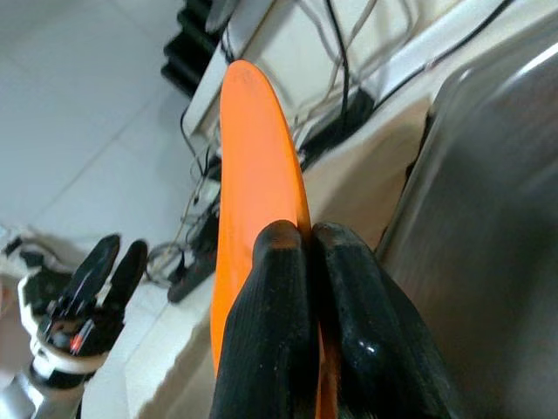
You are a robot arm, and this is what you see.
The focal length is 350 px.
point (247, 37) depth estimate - 52.9 centimeters
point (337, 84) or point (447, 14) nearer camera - point (447, 14)
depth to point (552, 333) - 27.1 centimeters
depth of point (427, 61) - 41.2 centimeters
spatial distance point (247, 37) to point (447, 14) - 28.1 centimeters
